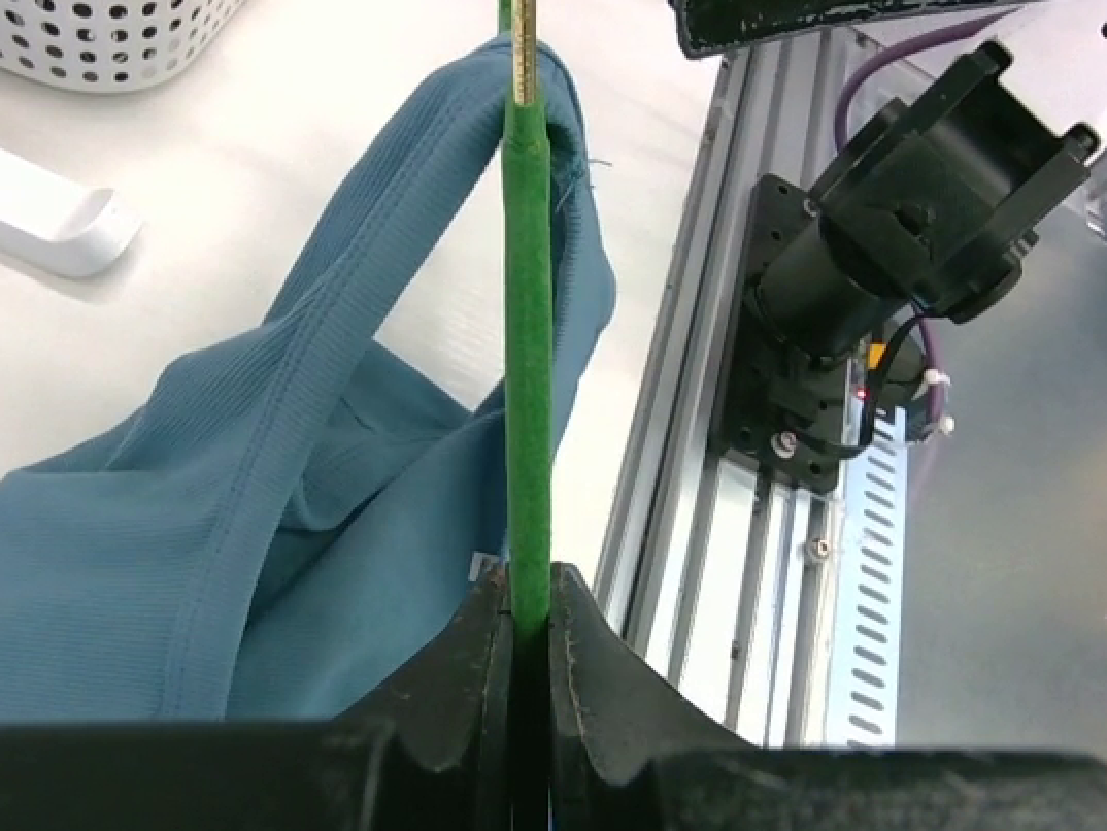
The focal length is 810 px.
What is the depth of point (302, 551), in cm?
27.9
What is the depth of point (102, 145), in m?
0.329
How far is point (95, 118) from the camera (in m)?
0.333
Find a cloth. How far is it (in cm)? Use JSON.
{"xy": [238, 555], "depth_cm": 20.8}
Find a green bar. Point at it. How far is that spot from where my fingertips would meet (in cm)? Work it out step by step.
Where the fingertips would meet: pixel (530, 587), depth: about 14.9 cm
Green bar: pixel (526, 157), depth: about 10.5 cm
Forward = object depth - fingertip depth = 10.5 - 14.9 = -4.4 cm
Right of the fingertips: about -0.1 cm
Down from the fingertips: about -6.2 cm
Straight-line distance = sqrt(forward^2 + right^2 + down^2) = sqrt((-4.4)^2 + (-0.1)^2 + (-6.2)^2) = 7.6 cm
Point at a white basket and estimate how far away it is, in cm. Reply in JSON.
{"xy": [99, 40], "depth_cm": 30.1}
